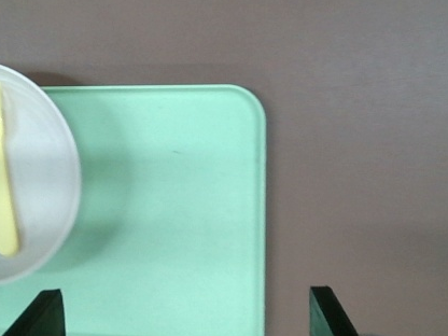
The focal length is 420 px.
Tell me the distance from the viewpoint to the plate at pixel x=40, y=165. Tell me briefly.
Somewhere near 16 inches.
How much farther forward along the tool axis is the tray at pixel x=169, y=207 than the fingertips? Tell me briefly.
9 inches from the fingertips.
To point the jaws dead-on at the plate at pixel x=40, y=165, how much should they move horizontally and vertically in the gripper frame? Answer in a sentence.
Jog 6 inches to the left and 0 inches up.
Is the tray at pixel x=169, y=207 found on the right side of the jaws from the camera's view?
nope
